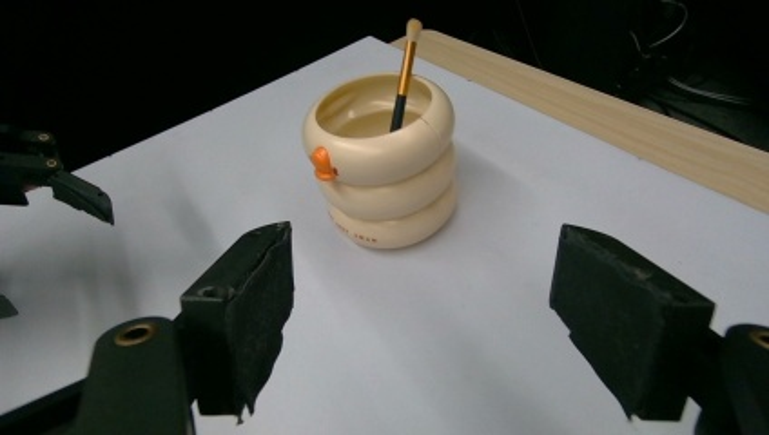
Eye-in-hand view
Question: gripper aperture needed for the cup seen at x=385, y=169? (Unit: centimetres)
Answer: 9.5 cm

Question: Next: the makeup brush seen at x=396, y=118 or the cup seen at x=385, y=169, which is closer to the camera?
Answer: The cup

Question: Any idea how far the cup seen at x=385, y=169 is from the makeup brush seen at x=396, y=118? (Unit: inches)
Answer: 2.8 in

